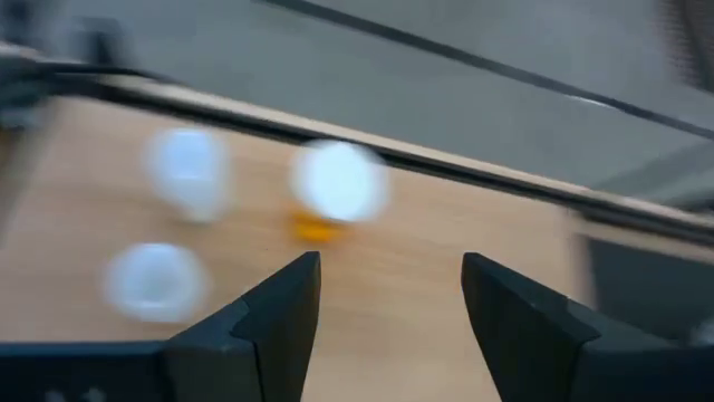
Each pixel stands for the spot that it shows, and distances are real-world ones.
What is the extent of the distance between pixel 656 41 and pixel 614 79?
58.5cm

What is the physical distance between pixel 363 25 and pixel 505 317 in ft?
5.386

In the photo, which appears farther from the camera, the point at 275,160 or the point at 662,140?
the point at 662,140

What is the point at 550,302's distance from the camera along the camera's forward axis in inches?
2.85

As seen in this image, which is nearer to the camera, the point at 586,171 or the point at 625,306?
the point at 625,306

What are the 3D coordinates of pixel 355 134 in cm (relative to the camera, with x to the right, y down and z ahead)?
(-0.4, -6.2, 32.0)

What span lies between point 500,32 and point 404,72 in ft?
2.124

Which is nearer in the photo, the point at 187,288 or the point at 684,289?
the point at 187,288

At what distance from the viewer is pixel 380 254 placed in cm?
25.4

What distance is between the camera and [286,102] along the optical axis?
1285 mm

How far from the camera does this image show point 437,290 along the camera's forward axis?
0.848 feet

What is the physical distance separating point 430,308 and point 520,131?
153.3 cm

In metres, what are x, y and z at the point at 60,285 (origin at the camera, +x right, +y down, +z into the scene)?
(-0.160, 0.043, 0.191)

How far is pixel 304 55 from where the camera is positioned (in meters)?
1.381

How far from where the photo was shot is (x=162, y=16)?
1.257m

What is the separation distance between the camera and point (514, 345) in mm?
77

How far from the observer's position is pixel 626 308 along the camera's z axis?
36.3cm
